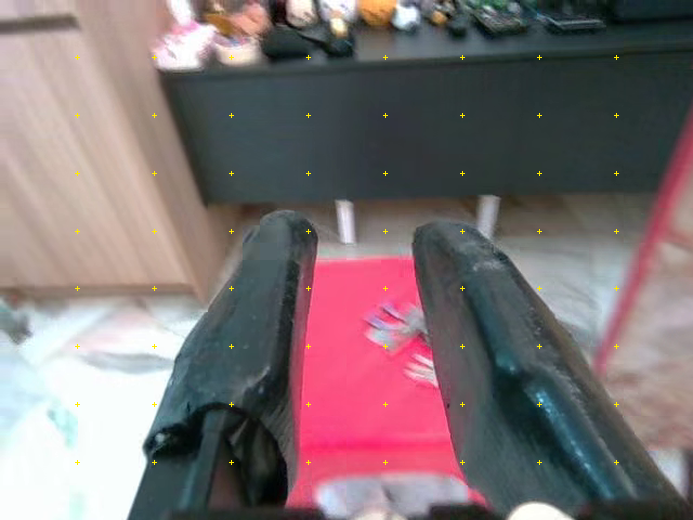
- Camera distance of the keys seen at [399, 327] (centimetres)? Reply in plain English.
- 48.9 centimetres from the camera.
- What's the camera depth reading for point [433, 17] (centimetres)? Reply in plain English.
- Roughly 106.7 centimetres.
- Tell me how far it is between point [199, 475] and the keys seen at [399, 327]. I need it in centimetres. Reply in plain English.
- Straight line: 44.5 centimetres.
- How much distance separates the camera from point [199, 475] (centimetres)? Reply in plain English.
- About 5.5 centimetres.
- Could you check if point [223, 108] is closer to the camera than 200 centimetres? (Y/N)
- Y
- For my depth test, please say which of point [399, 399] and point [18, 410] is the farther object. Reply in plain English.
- That's point [18, 410].
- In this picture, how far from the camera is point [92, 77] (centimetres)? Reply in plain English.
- Somewhere near 77.8 centimetres.
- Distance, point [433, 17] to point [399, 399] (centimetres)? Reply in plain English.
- About 98.3 centimetres, straight-line.
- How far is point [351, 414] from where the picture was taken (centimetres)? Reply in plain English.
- Approximately 42.1 centimetres.
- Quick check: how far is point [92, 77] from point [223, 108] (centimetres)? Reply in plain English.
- Just about 26.8 centimetres.
